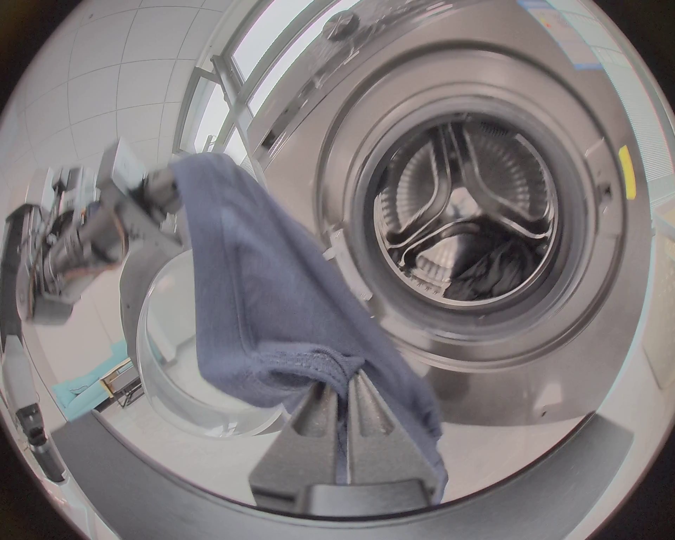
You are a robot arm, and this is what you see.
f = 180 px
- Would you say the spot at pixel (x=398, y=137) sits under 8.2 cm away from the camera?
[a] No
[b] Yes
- a
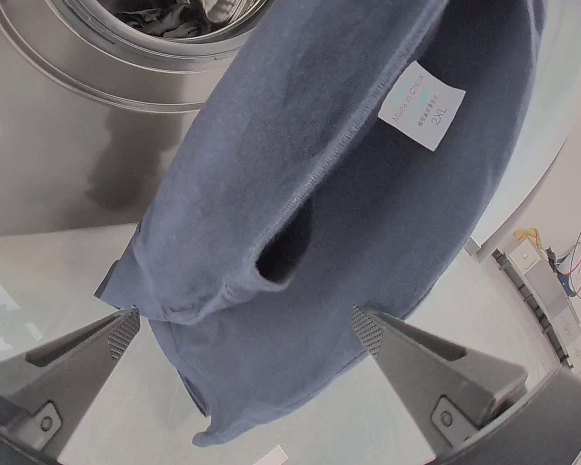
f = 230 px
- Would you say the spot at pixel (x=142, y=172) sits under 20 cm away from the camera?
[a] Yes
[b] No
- b
